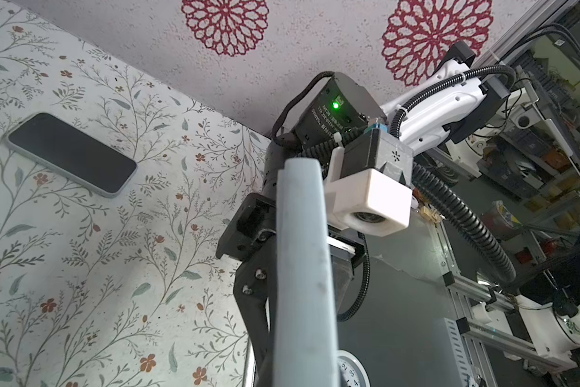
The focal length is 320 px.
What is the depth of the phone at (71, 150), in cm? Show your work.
Real size ≈ 6.9 cm
Edge pixels: (60, 173), (82, 131)
Size in the image = √((82 - 60)² + (173 - 131)²) = 47 px
Depth = focal length × real size / size in the image = 320 × 6.9 / 47 = 47.0 cm
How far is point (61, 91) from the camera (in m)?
0.500
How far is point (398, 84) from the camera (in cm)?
70.2
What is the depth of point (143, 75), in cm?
61.9
